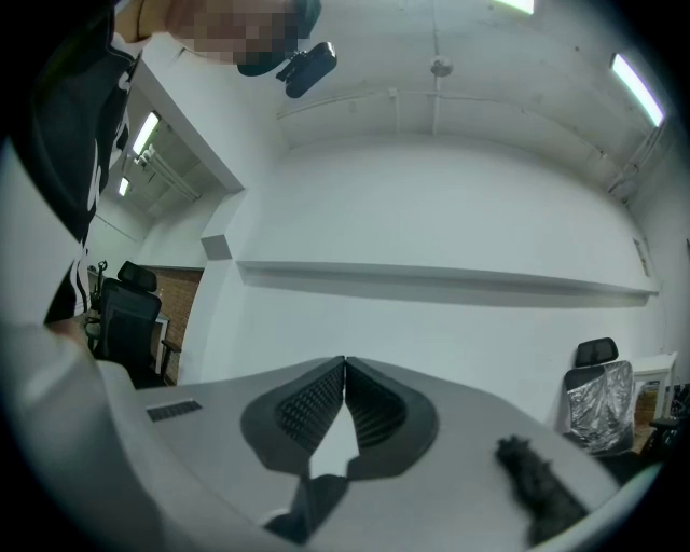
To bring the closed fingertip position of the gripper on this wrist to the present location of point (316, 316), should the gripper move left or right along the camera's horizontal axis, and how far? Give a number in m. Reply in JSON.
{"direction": "left", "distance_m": 0.174}

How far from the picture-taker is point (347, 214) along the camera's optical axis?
3.360ft

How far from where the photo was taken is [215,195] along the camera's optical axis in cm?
201.7

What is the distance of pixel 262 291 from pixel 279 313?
23.9 centimetres

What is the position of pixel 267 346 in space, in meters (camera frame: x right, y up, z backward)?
(-0.504, -0.461, -0.929)

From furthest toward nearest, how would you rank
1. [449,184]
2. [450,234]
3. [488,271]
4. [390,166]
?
1. [390,166]
2. [449,184]
3. [450,234]
4. [488,271]

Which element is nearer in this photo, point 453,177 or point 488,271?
point 488,271

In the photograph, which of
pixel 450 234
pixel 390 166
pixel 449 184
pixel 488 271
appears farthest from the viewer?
pixel 390 166

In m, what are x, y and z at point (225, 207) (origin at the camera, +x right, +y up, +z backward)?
(-1.078, 0.598, -1.192)

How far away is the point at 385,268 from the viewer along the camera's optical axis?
0.874 m

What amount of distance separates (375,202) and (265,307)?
3.402 ft

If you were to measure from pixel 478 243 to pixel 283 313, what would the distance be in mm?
1252

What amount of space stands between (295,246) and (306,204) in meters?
0.380

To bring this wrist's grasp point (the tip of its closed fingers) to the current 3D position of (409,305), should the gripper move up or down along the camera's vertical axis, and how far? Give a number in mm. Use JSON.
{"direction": "down", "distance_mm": 119}

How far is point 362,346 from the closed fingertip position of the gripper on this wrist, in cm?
79.1

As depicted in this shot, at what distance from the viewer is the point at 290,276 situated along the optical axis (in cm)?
109.6

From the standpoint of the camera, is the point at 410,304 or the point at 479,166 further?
the point at 479,166

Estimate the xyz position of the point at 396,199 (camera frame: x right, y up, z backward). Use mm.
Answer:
(325, 491, -990)

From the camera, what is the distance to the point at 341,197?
1.102 meters

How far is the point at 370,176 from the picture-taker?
44.89 inches

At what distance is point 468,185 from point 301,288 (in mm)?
1389

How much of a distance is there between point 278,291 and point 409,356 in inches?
35.59

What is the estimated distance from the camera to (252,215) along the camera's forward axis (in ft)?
4.073

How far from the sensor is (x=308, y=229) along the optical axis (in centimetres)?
104.9

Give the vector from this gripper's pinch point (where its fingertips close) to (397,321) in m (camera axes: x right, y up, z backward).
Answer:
(0.279, -0.202, -0.728)

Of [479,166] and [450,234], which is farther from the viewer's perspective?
[479,166]

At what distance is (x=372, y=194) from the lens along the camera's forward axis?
1051mm
